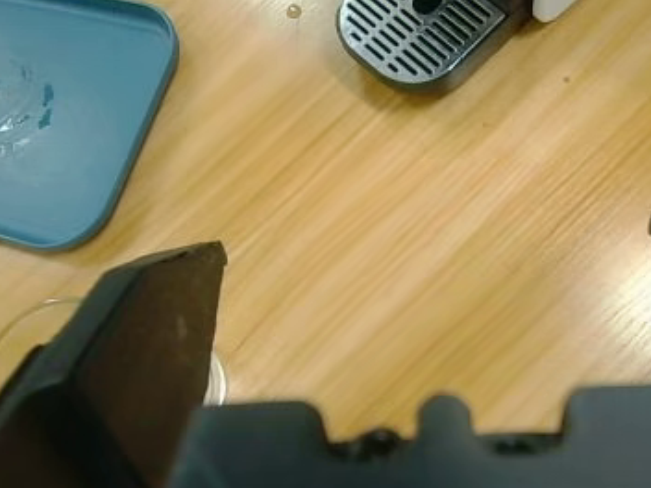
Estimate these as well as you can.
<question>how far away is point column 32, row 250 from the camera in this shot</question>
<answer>37.4 cm or so.</answer>
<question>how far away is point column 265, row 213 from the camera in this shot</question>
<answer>34.1 cm or so.</answer>
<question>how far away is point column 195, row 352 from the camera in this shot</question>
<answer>11.5 cm or so.</answer>
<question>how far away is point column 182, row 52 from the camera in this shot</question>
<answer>39.1 cm or so.</answer>
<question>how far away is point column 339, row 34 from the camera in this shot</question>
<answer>33.7 cm or so.</answer>
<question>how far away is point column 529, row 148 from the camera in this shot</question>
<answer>30.8 cm or so.</answer>
